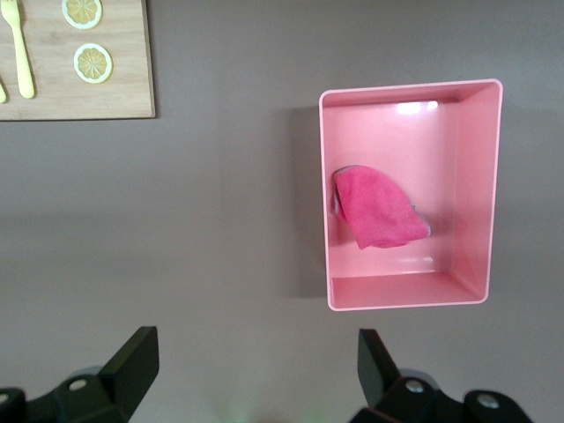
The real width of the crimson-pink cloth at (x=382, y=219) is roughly 10 centimetres.
